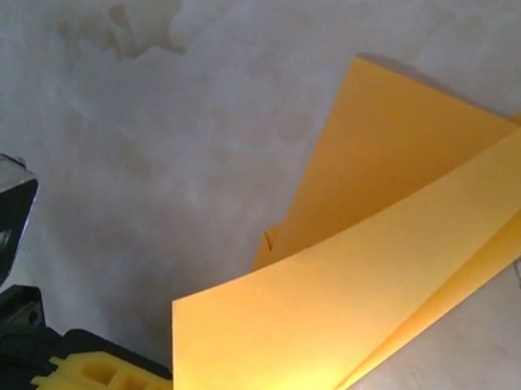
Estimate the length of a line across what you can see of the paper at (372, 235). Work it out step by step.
Actual span ≈ 5.9 cm
Opposite edges: (311, 158), (437, 317)
Apparent span = sqrt((437 - 311)^2 + (317 - 158)^2) = 203 px
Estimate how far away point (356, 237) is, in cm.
12.6
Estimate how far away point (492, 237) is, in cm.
11.9
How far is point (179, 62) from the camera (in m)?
0.183
